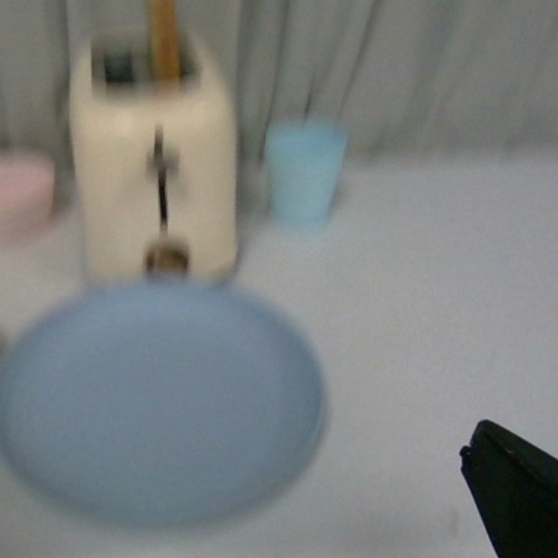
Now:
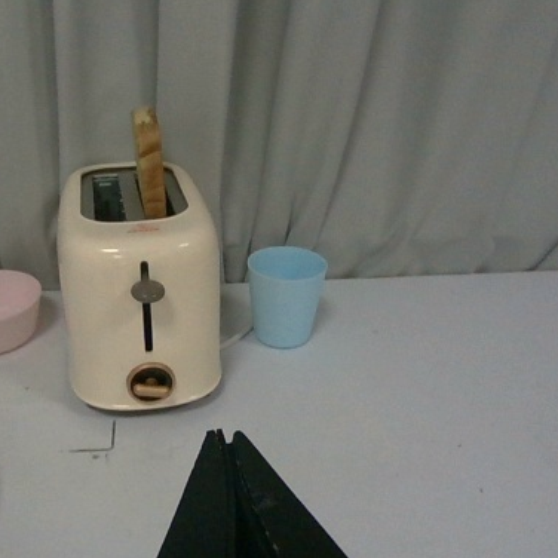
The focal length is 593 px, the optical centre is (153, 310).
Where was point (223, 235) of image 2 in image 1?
[240, 109]
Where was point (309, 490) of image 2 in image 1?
[323, 359]
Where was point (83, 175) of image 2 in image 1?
[93, 48]
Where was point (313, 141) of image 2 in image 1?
[338, 4]
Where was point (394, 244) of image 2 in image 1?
[418, 118]
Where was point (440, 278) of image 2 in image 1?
[465, 154]
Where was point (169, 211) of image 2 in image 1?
[184, 82]
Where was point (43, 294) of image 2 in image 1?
[57, 176]
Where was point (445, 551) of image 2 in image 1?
[453, 413]
